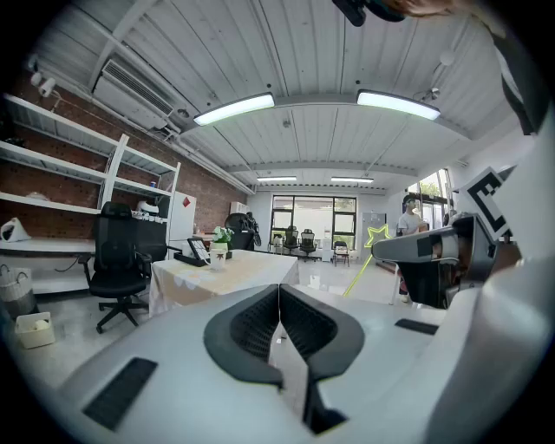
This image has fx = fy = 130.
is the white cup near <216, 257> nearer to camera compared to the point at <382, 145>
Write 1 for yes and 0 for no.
1
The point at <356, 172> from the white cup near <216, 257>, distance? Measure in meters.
Around 4.220 meters.
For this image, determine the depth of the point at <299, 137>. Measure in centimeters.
Somewhere near 237.5 centimeters.
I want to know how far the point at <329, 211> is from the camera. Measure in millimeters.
4663 millimeters.
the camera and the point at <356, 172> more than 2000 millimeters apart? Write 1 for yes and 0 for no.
1
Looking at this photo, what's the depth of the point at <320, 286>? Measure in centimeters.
It's roughly 230.7 centimeters from the lens.
